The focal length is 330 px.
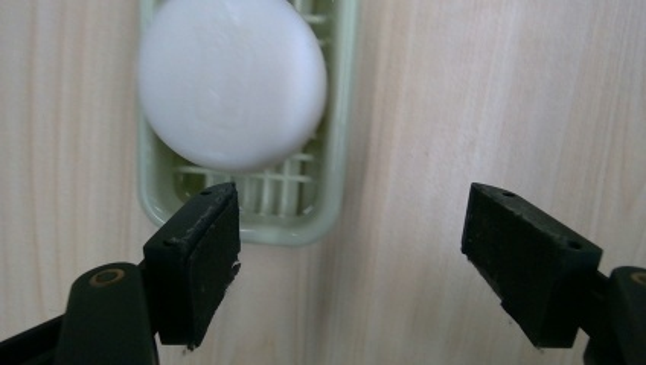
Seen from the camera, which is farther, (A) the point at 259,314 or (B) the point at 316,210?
(A) the point at 259,314

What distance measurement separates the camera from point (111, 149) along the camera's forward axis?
0.538ft

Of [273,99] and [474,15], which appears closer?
[273,99]

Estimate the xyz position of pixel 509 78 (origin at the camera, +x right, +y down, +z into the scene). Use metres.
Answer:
(0.087, -0.049, 0.153)

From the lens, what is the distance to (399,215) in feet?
0.539

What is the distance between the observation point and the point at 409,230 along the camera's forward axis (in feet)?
0.543

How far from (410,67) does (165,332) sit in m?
0.141

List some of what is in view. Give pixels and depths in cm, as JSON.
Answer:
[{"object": "white soap", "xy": [232, 81], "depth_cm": 10.8}]

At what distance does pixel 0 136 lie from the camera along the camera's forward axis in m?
0.165

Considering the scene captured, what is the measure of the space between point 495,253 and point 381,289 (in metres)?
0.095

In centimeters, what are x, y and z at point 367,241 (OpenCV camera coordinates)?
(2.3, 2.9, 16.7)

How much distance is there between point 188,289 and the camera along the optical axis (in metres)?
0.067

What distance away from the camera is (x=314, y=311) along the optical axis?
6.85 inches

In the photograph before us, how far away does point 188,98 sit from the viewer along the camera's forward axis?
0.109 metres

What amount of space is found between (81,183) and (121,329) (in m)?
0.149

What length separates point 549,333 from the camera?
0.070 meters

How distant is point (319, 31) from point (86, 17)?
0.112 meters

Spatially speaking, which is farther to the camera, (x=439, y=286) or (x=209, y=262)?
(x=439, y=286)
